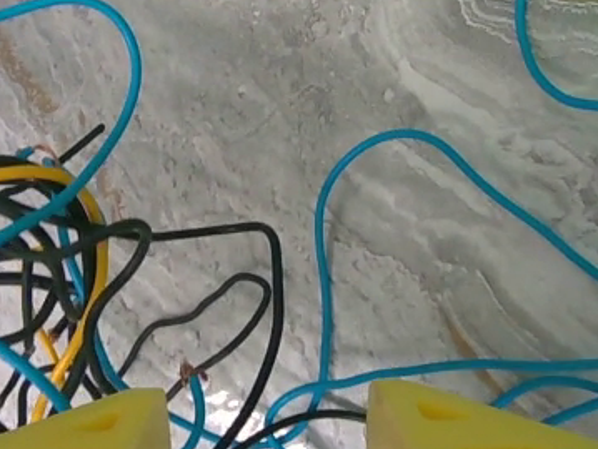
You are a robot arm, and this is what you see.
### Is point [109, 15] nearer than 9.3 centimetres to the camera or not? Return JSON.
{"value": false}

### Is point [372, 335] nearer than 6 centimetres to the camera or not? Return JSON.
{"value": false}

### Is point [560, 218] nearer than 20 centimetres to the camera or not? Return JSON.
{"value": true}

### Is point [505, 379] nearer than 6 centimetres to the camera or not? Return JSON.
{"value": false}

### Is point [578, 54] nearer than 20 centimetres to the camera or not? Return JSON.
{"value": true}

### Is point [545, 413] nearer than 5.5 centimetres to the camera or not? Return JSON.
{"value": false}

